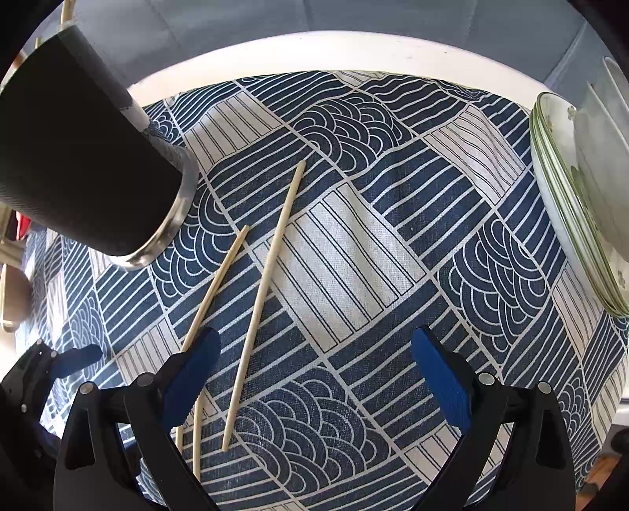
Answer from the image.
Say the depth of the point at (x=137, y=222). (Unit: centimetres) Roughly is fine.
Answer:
13 cm
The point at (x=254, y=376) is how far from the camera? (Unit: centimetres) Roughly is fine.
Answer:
12 cm
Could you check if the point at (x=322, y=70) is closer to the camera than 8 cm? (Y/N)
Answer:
N
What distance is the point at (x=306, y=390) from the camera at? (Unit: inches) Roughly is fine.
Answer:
5 in
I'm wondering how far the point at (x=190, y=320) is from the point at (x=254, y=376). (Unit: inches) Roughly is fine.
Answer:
2 in
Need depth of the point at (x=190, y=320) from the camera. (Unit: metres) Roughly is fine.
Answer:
0.14 m
